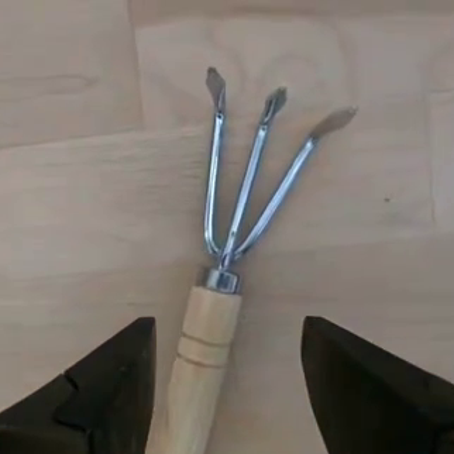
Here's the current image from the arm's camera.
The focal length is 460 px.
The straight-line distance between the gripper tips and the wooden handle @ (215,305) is 4.8 cm.
